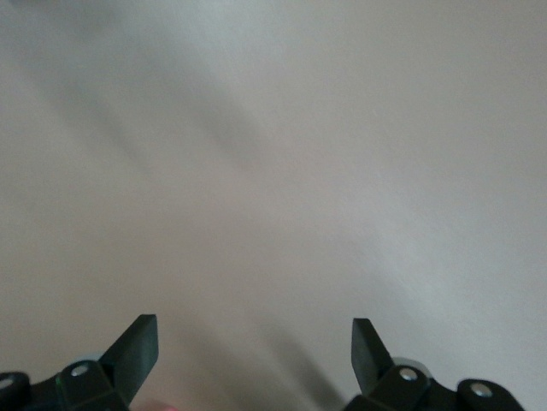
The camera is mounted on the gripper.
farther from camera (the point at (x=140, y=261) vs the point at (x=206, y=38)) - The point at (x=140, y=261).
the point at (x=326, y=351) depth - 15.1 in.
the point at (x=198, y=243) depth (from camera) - 14.0 in.
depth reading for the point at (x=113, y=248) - 14.1 in.
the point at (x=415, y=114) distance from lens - 12.7 in.
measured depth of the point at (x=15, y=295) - 14.7 in.
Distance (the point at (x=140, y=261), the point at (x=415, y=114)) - 12.8 in.
